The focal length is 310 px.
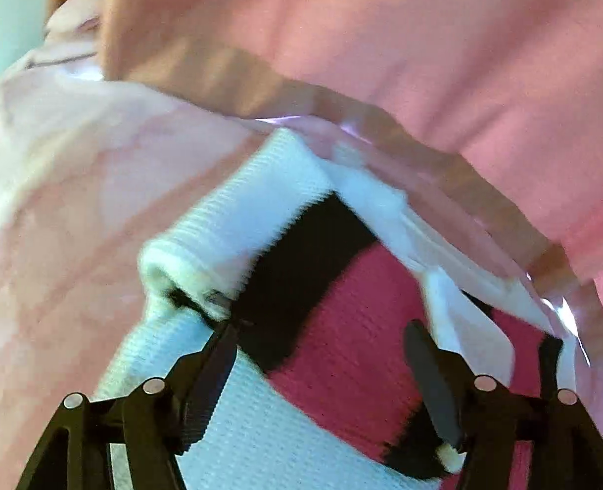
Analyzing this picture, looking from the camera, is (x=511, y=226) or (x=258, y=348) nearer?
(x=258, y=348)

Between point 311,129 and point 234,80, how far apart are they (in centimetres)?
10.6

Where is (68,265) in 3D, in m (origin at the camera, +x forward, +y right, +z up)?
(0.168, -0.165, -0.015)

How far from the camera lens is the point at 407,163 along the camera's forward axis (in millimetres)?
344

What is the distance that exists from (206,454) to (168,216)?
0.573 ft

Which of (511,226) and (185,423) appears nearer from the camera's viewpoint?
(185,423)

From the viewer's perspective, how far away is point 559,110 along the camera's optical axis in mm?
201

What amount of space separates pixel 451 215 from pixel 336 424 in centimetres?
30.2

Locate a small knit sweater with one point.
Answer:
(345, 343)

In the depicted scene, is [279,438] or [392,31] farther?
[392,31]

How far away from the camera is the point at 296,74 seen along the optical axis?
0.851ft

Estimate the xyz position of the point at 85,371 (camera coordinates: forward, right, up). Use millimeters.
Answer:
(142, -135, -78)

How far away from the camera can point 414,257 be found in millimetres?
294

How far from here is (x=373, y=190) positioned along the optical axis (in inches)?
12.34

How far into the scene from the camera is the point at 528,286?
376mm

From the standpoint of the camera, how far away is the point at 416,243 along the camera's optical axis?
306 millimetres

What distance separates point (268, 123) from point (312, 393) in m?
0.28

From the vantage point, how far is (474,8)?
0.16 meters
